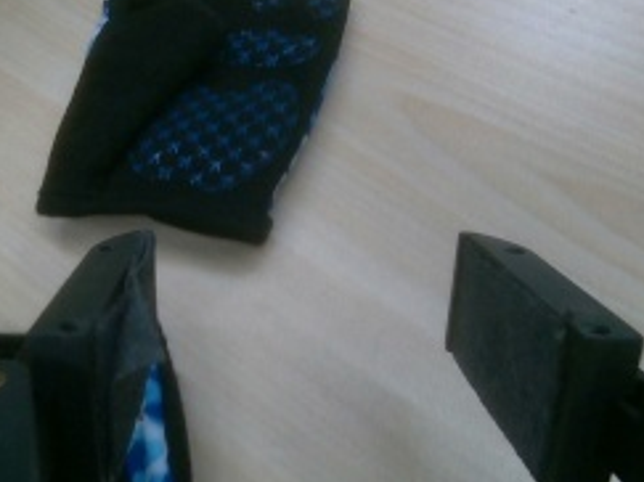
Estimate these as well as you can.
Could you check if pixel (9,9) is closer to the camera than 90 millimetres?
nope
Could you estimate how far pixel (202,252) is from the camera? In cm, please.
16.8
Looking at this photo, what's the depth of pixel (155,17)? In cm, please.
18.7
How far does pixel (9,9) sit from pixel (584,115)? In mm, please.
214
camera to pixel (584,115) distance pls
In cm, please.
19.0
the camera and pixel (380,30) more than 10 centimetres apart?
yep
